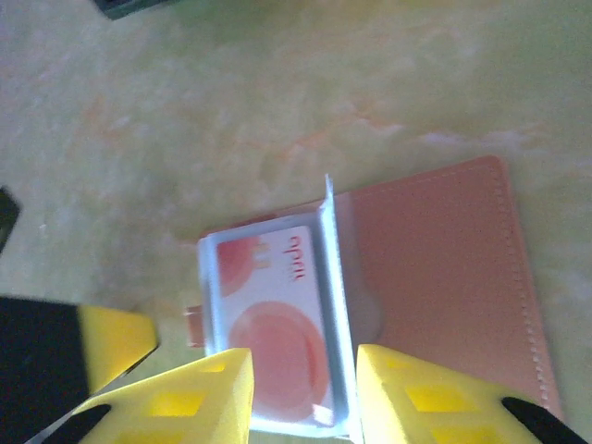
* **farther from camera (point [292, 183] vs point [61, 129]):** Point [61, 129]
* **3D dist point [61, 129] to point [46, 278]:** 138 mm
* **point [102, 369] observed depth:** 143 mm
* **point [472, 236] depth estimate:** 133 mm
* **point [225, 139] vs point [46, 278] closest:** Point [225, 139]
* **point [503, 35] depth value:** 130 mm
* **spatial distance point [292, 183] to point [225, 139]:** 56 mm
